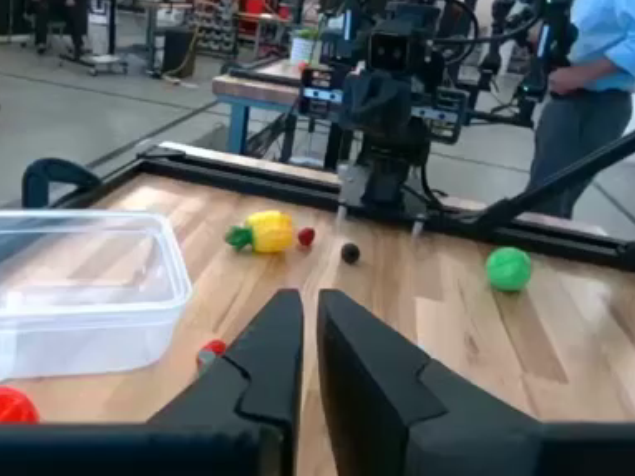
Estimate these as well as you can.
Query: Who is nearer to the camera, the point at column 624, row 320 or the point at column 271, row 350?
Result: The point at column 271, row 350
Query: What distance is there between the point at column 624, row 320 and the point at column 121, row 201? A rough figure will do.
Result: 607 mm
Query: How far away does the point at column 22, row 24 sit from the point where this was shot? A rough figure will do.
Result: 4661 mm
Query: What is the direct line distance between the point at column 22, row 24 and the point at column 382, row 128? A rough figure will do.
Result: 5243 mm
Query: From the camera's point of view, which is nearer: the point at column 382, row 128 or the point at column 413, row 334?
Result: The point at column 413, row 334
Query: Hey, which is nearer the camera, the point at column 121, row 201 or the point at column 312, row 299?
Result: The point at column 312, row 299
